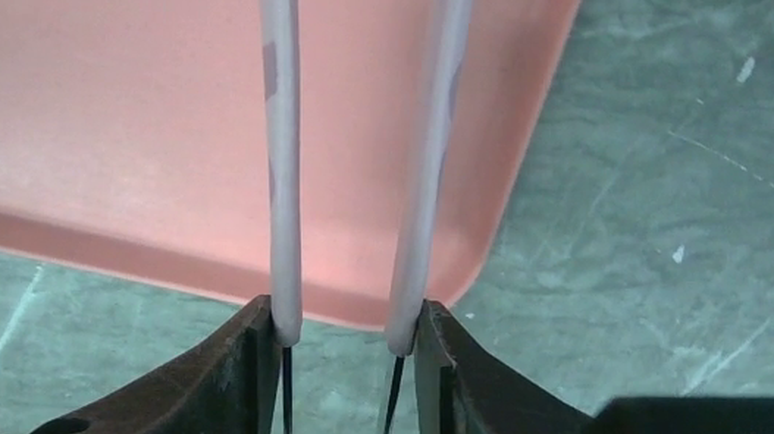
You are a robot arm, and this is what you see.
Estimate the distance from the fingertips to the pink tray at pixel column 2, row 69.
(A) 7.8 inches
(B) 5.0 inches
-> B
